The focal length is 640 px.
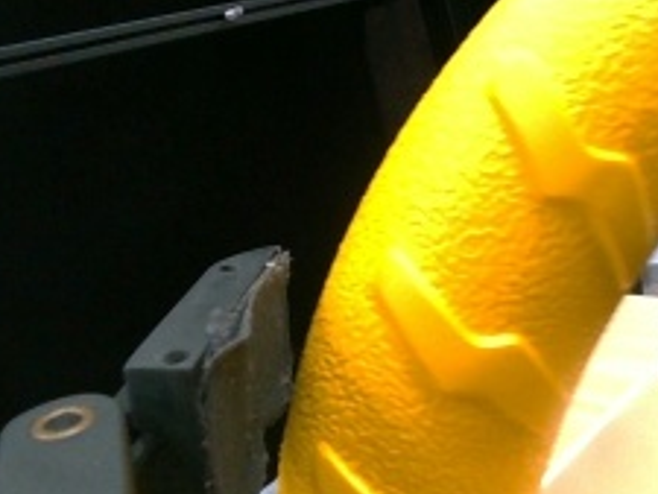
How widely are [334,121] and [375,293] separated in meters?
1.262

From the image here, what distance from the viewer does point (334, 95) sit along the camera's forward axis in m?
1.313

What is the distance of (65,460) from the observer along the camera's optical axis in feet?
0.212

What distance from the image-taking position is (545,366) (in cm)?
8.1

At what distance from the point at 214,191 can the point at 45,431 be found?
1133 mm

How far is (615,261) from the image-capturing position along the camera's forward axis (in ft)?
0.261

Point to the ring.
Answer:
(507, 287)

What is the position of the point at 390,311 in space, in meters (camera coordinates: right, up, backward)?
(0.008, -0.009, -0.084)

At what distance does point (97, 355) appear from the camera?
43.13 inches

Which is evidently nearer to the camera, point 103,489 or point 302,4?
point 103,489

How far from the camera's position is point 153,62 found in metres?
1.094

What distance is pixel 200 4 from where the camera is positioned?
1151mm

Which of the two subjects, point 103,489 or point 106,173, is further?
point 106,173

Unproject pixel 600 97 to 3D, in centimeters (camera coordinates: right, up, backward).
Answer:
(3.3, 1.8, -7.4)

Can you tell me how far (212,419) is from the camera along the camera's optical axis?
0.074m

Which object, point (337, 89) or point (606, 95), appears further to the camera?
point (337, 89)

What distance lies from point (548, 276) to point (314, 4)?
3.944ft

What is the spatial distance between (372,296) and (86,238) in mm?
1059
